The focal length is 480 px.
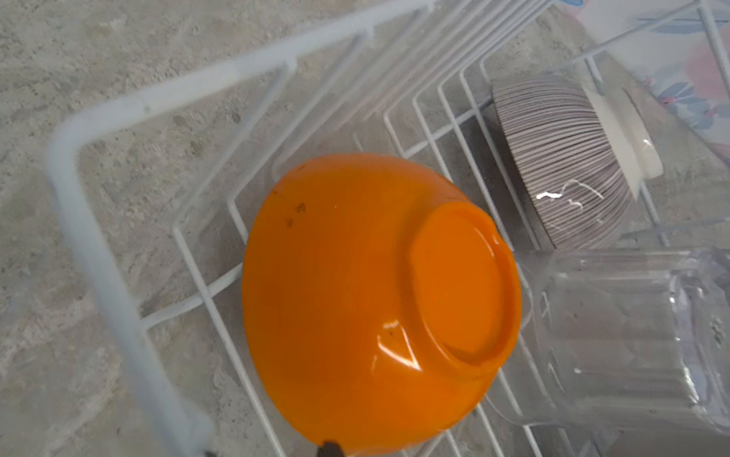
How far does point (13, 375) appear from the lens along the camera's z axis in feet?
0.47

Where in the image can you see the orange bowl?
(371, 305)

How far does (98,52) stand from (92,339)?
10.7 cm

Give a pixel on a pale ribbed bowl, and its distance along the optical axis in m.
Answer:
(557, 164), 0.262 m

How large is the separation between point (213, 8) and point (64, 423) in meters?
0.18

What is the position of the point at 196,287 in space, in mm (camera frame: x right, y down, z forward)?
(-71, 23, 191)

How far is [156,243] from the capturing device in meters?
0.18

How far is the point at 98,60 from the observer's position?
0.572 ft

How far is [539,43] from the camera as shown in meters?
0.42

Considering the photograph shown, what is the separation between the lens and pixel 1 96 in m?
0.15

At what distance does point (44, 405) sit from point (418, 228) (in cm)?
13.6

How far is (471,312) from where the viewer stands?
167 mm

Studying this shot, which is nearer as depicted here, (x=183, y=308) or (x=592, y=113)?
(x=183, y=308)

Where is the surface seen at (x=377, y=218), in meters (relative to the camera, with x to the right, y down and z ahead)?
(0.002, -0.003, 0.158)

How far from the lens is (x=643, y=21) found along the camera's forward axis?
51.6 centimetres

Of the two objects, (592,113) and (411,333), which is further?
(592,113)

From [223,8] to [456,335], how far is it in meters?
0.17

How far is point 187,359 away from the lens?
0.604ft

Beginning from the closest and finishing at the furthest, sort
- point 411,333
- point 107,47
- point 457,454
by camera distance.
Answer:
1. point 411,333
2. point 107,47
3. point 457,454
